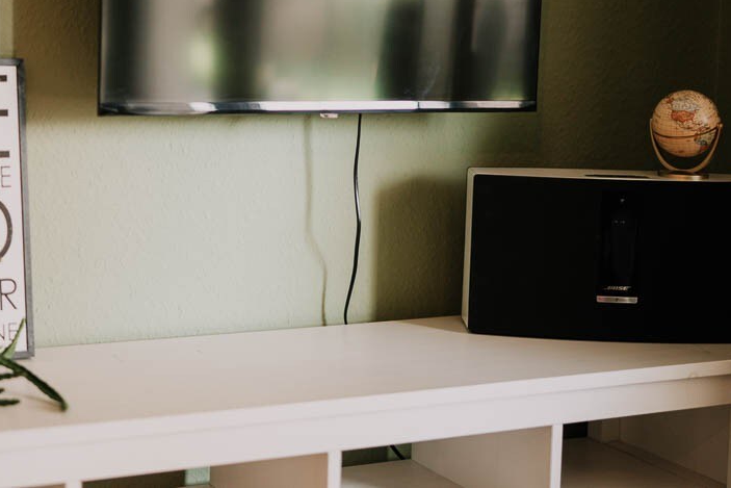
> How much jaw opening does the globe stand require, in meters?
0.1
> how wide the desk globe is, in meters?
0.1
